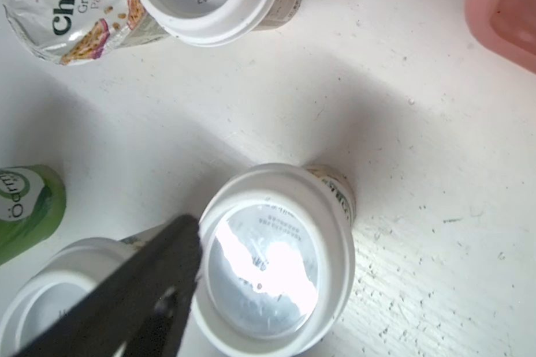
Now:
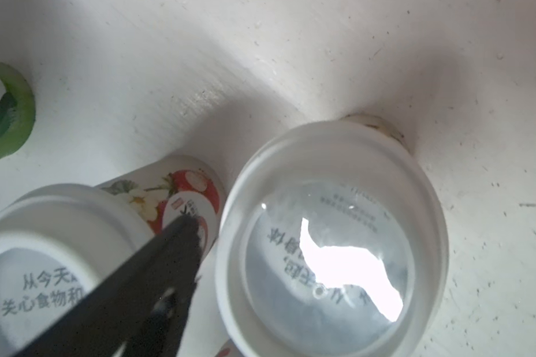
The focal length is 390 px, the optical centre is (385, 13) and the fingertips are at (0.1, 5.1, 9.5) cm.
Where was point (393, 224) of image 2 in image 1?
[307, 231]
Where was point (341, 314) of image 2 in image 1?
[276, 304]
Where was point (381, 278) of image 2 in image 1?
[302, 273]
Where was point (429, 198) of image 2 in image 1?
[332, 208]
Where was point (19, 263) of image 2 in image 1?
[58, 300]
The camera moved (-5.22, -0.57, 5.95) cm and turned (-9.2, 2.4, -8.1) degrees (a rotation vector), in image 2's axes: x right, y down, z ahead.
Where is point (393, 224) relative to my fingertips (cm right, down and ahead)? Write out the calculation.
In image 1: (307, 231)
Lens distortion: small
With the camera's turn undone = (307, 231) rotated by (9.2, -2.4, 8.1) degrees = (272, 144)
Parallax in x = 272 - 393 = -121 px
Pixels from centre = 272 - 385 = -113 px
Depth = (focal length · move right - pixels from centre · move ahead) / parallax = (390 · (-5.22) - (-113) · 5.95) / (-121) = (-2035.8 - (-672.35)) / (-121) = -1363.45 / (-121) = 11.3 cm
Right of the camera ≈ 0.2 cm
Down from the camera ≈ 5.7 cm
From the fingertips = (right, down, depth) - fingertips = (0.2, 5.7, 11.3) - (0.1, 5.1, 9.5) = (0.1, 0.6, 1.8) cm
Between the fingers? maybe
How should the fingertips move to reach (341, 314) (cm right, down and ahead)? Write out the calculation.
In image 1: (276, 304)
Lens distortion: small
With the camera's turn undone = (276, 304) rotated by (9.2, -2.4, 8.1) degrees = (237, 202)
Parallax in y = 202 - 314 = -112 px
Pixels from centre = 202 - 13 = 189 px
Depth = (focal length · move down - pixels from centre · move ahead) / parallax = (390 · (-0.57) - 189 · 5.95) / (-112) = (-222.3 - 1124.55) / (-112) = -1346.85 / (-112) = 12.0 cm
Right of the camera ≈ -1.4 cm
Down from the camera ≈ 8.7 cm
From the fingertips = (right, down, depth) - fingertips = (-1.4, 8.7, 12.0) - (0.1, 5.1, 9.5) = (-1.5, 3.6, 2.5) cm
Between the fingers? no
